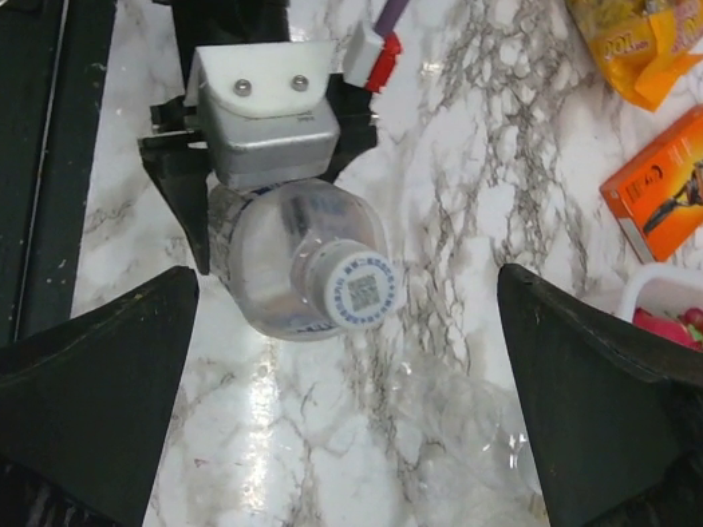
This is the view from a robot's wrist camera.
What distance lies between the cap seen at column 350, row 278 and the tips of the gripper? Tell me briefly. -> Estimated at 3.0 cm.
